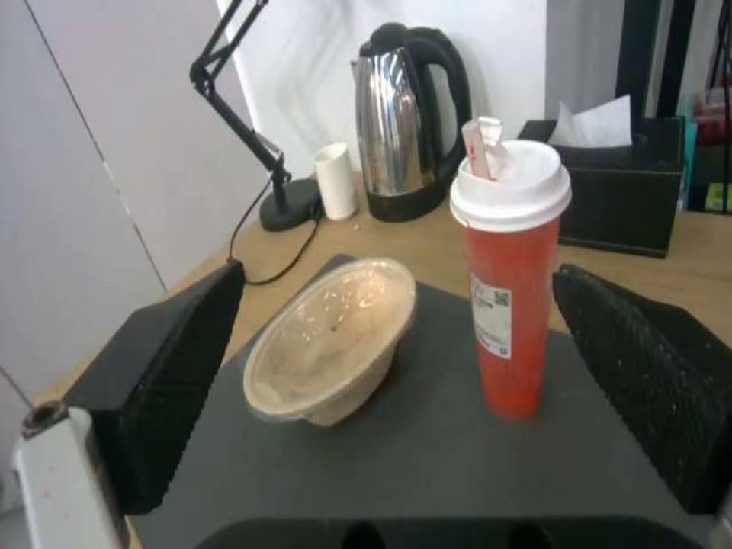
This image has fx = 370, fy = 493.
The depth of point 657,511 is 28 cm.
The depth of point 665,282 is 44 cm.
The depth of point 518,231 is 26 cm.
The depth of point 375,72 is 60 cm.
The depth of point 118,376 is 8 cm.
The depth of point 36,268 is 95 cm.
